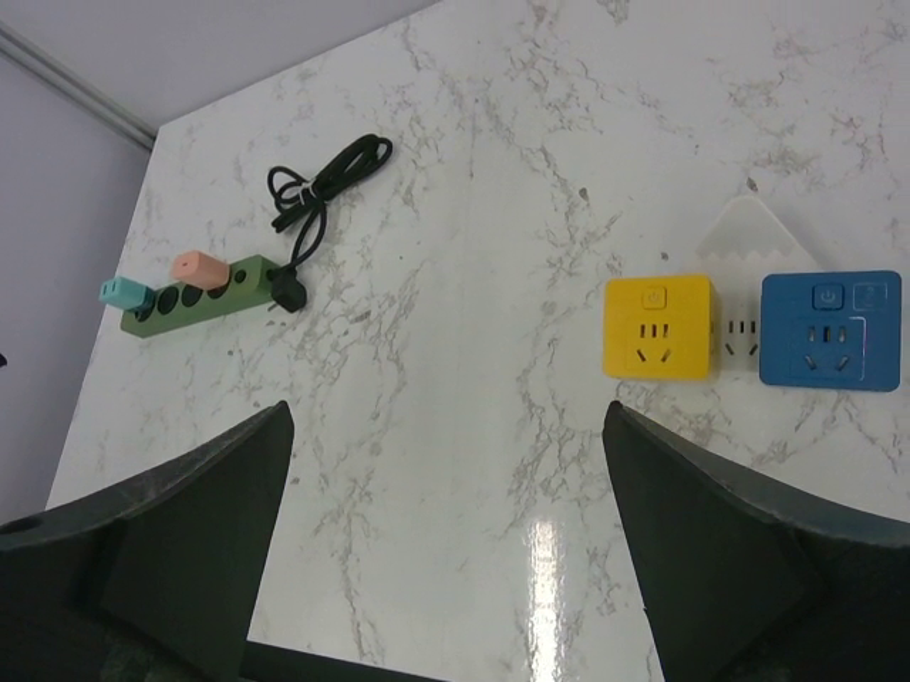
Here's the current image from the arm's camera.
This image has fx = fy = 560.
<question>Relative to the hand, does the yellow socket block seen at (659,318) fall on the left or right?
(1) left (2) right</question>
<answer>2</answer>
<question>What's the distance from my viewpoint to the yellow socket block seen at (659,318)?
(1) 0.315 meters (2) 0.144 meters (3) 0.686 meters</question>
<answer>1</answer>
